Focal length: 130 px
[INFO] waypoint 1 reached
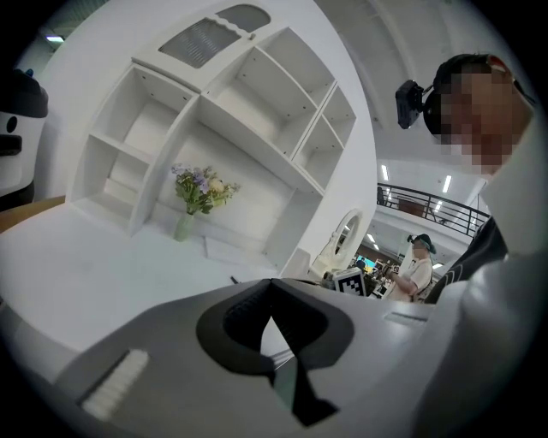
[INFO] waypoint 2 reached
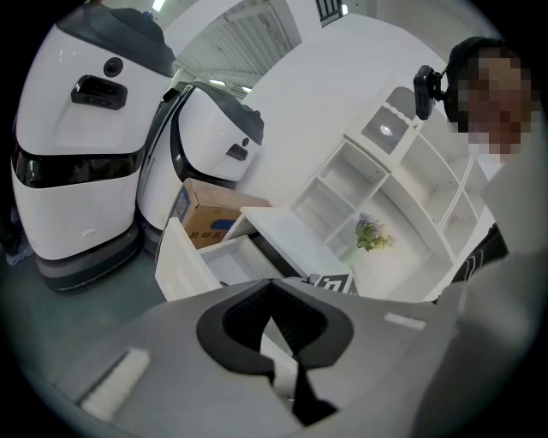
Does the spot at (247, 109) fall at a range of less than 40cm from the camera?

no

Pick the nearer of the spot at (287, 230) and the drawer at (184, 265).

the drawer at (184, 265)

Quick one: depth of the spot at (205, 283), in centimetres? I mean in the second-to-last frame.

approximately 35.3cm

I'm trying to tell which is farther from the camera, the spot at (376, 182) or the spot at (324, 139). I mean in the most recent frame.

the spot at (324, 139)

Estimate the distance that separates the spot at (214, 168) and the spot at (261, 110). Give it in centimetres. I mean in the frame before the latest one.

approximately 41.4cm

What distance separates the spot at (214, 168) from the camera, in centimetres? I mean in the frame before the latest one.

approximately 58.4cm

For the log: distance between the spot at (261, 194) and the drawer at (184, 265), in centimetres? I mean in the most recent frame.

approximately 88.3cm

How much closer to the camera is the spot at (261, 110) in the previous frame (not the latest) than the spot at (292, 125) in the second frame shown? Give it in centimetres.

30.0cm

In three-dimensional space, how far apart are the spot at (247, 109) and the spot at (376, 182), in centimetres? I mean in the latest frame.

approximately 76.5cm

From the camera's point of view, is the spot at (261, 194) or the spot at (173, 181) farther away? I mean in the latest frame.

the spot at (261, 194)

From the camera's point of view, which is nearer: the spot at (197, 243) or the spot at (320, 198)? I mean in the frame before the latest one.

the spot at (197, 243)

